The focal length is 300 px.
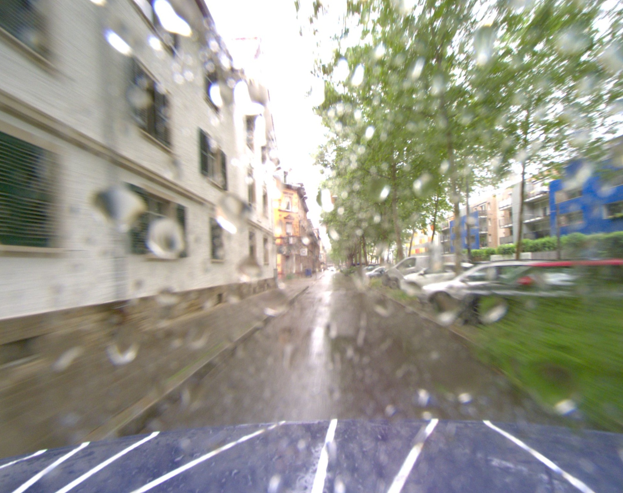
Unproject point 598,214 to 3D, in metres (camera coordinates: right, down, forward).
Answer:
(27.92, -3.06, 27.09)

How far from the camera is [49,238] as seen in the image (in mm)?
5051

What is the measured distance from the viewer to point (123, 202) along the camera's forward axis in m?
6.73

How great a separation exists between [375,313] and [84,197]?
24.3 ft

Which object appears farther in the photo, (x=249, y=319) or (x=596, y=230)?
(x=596, y=230)

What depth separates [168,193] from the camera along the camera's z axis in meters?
8.63

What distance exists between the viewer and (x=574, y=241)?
85.1 ft

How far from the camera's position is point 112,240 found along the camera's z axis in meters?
6.21

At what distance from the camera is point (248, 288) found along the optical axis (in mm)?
14411

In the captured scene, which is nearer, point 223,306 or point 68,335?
point 68,335

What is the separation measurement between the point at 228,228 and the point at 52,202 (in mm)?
8114

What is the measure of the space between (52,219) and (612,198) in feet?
125

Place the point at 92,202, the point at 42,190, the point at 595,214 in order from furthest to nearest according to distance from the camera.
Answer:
the point at 595,214 → the point at 92,202 → the point at 42,190

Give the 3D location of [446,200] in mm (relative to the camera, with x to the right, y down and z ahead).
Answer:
(18217, -5988, 39155)

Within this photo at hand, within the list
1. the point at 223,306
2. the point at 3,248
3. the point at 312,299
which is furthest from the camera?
the point at 312,299

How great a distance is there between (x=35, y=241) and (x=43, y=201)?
0.63 metres

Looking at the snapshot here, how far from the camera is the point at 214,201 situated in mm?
11872

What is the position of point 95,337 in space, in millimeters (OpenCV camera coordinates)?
(-3908, 1683, 5634)

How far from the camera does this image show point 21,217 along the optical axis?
4.65m

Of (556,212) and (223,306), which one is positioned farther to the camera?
(556,212)

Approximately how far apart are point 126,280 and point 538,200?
154 feet

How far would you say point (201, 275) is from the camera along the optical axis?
10307mm

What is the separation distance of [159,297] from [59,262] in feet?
9.39
